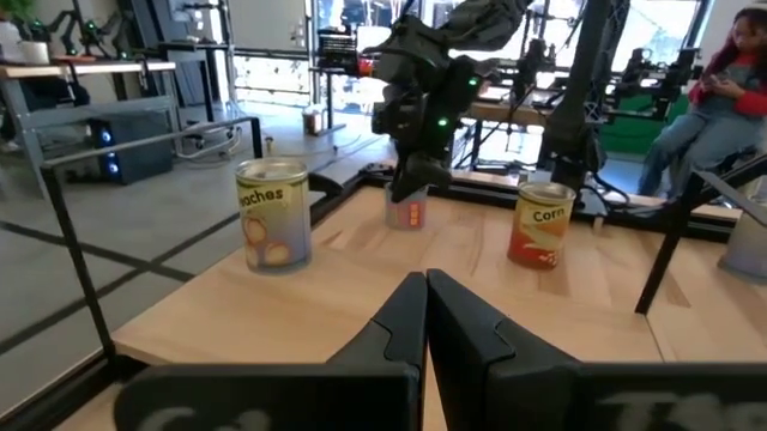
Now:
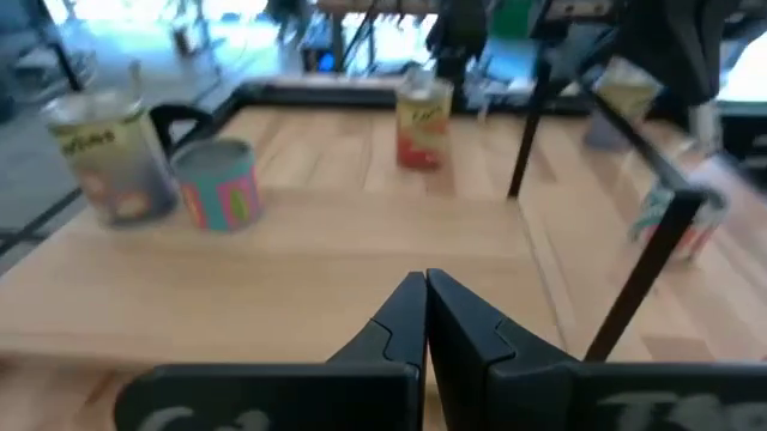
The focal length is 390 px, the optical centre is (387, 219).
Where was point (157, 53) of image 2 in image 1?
[288, 131]
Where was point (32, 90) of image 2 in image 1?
[192, 150]
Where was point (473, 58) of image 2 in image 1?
[591, 166]
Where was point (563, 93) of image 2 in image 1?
[695, 212]
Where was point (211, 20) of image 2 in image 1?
[336, 109]
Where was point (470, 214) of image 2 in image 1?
[591, 321]
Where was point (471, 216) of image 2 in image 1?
[593, 323]
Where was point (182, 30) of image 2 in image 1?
[312, 115]
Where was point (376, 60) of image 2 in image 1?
[479, 157]
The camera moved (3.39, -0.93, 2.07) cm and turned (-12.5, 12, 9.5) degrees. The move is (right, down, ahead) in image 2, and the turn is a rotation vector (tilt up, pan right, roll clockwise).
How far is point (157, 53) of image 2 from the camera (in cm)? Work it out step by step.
Match in image 1: (288, 131)
Lens distortion: small
With the camera's turn undone = (288, 131) rotated by (12.5, -12, -9.5) degrees = (159, 52)
Disparity in x = 159 - 157 = 2 px, too small to triangulate
Depth by eye ~ 363.3 cm
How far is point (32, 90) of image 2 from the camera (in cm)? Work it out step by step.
Match in image 1: (192, 150)
Lens distortion: small
With the camera's turn undone = (192, 150) rotated by (12.5, -12, -9.5) degrees = (40, 88)
Disparity in x = 40 - 32 = 8 px, too small to triangulate
Depth by eye ~ 291.9 cm
